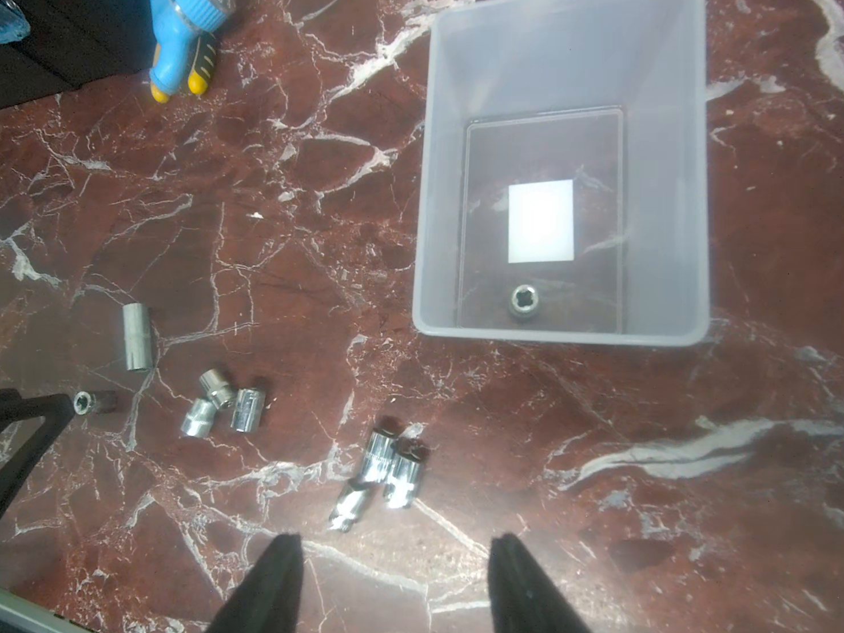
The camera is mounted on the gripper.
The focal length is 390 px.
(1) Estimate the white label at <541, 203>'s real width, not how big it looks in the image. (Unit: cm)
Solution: 3.6
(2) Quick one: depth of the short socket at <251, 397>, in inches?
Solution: 10.0
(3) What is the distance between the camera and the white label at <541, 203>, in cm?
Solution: 22.9
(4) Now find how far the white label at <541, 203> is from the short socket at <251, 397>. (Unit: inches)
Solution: 8.4
